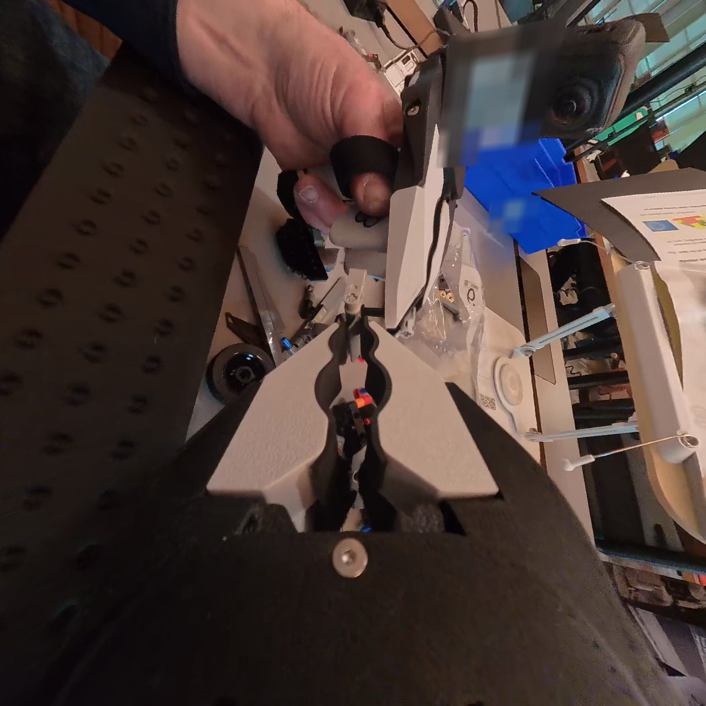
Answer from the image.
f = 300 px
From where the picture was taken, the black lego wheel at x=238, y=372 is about 19.7 centimeters away.
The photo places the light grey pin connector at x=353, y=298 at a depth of 13.5 centimeters.
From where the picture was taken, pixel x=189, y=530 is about 5.6 centimeters away.
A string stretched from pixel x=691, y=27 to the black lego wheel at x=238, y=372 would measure 806.0 centimeters.
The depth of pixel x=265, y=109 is 18.7 centimeters.
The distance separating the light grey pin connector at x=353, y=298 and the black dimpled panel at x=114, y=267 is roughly 13.4 centimeters.
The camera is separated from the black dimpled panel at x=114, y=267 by 16.1 centimeters.
